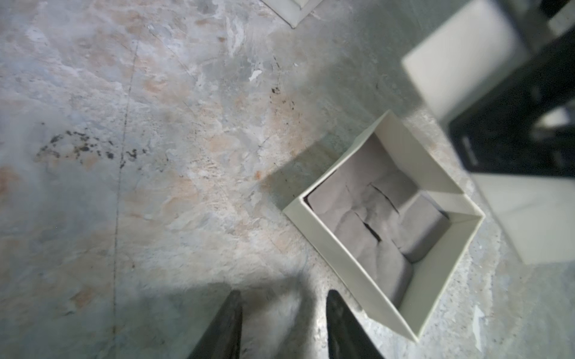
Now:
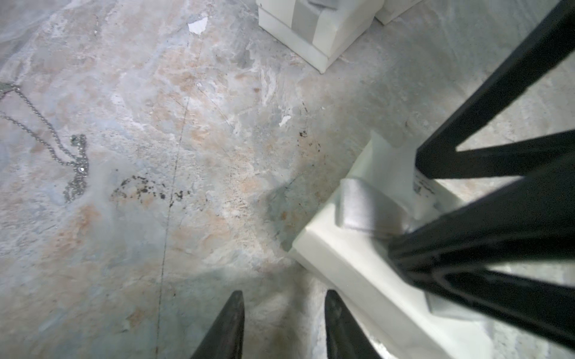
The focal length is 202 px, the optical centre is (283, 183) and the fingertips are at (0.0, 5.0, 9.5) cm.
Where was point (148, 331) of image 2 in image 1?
[102, 310]
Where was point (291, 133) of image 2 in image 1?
[263, 89]
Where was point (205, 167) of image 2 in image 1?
[164, 122]
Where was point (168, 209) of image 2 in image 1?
[118, 170]
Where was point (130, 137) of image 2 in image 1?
[60, 84]
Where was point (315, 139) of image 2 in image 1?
[288, 96]
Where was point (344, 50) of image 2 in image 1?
[316, 5]
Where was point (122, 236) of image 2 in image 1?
[56, 203]
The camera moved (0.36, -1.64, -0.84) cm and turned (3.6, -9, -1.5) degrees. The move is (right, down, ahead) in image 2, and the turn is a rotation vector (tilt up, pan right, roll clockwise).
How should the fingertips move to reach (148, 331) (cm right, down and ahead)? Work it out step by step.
Match in image 1: (102, 310)
Lens distortion: small, but non-square pixels can throw off triangulation
Depth by eye ~ 10.4 cm
Right of the camera ~ -7.0 cm
Down from the camera ~ 7.2 cm
Offset = (right, down, depth) - fingertips = (-7.0, 7.2, 10.4) - (0.0, 5.0, 9.5) = (-7.0, 2.2, 0.9) cm
Between the fingers? no
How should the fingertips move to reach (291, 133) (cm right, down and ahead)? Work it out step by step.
Match in image 1: (263, 89)
Lens distortion: small
Without the rotation = (263, 89) rotated by (-3.6, 9, 1.5) degrees = (297, 104)
Parallax in y = 104 - 133 = -29 px
Pixels from centre = 104 - 183 = -79 px
Depth = (focal length * move down - pixels from centre * move ahead) / parallax = (202 * (-1.64) - (-79) * (-0.84)) / (-29) = (-331.28 - 66.36) / (-29) = -397.64 / (-29) = 13.7 cm
Right of the camera ~ 0.5 cm
Down from the camera ~ -3.2 cm
Offset = (right, down, depth) - fingertips = (0.5, -3.2, 13.7) - (0.0, 5.0, 9.5) = (0.5, -8.2, 4.2) cm
Between the fingers? no
